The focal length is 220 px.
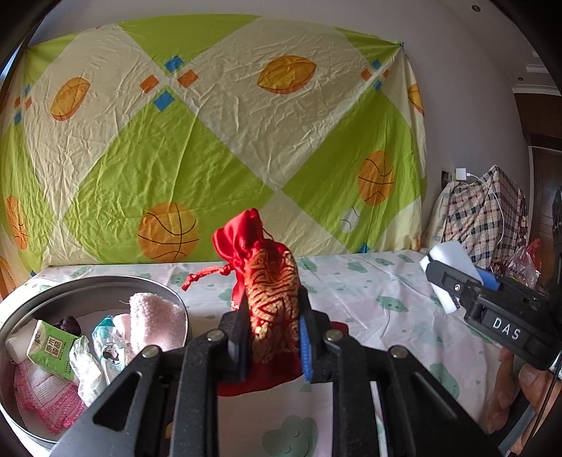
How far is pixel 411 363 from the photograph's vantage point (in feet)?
0.179

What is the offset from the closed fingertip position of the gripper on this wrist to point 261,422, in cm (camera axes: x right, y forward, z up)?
(-1.1, 0.5, -12.2)

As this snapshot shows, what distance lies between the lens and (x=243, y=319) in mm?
88

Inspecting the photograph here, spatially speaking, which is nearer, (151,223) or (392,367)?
(392,367)

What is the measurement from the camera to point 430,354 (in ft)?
0.630

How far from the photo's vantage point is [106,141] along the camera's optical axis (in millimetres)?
324

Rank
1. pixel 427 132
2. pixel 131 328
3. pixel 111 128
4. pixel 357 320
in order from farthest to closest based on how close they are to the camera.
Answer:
pixel 427 132
pixel 111 128
pixel 357 320
pixel 131 328

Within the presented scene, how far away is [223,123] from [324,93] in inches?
10.18

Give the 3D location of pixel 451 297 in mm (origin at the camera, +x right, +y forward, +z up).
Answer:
(145, 127, -47)

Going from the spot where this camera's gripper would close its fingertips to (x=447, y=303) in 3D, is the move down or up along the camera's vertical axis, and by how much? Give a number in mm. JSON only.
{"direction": "down", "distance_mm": 19}

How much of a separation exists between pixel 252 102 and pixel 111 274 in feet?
1.638

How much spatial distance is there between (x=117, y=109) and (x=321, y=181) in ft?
1.708

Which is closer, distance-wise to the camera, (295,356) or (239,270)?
(295,356)

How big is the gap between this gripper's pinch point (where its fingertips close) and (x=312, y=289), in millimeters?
265

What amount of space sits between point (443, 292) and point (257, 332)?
6.30 inches

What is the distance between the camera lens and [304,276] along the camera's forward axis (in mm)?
441

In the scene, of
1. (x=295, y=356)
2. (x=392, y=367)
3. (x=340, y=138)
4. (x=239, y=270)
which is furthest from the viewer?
(x=340, y=138)

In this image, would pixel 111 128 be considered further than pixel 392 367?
Yes

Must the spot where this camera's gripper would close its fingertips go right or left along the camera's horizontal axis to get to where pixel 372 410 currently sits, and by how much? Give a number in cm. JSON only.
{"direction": "right", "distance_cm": 2.6}

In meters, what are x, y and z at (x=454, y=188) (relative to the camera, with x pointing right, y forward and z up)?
(0.670, 0.576, 0.194)

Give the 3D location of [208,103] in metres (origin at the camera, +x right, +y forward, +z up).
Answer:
(-0.139, 0.370, 0.287)

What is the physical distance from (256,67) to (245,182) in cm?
27.9

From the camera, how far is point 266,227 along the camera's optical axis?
1.659 ft

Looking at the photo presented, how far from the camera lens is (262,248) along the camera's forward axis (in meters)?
0.128

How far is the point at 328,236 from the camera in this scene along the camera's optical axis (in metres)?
0.557

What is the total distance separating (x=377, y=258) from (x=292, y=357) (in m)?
0.531

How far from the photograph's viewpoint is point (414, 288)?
0.368m
